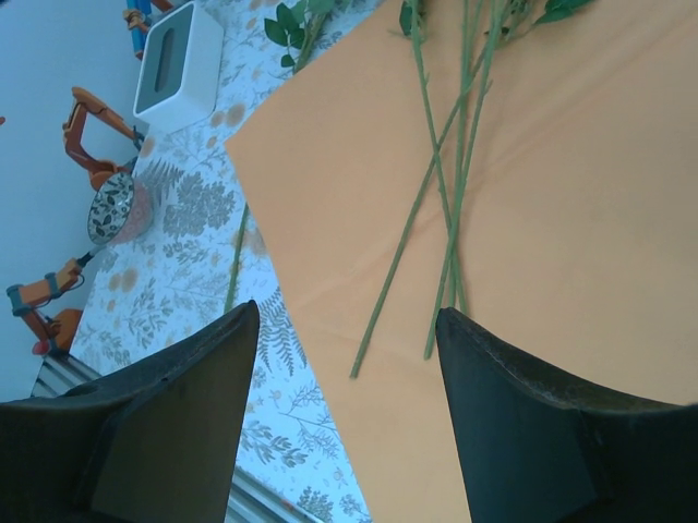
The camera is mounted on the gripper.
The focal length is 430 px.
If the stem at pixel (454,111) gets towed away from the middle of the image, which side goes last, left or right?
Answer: left
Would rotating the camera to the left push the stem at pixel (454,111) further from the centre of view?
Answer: yes
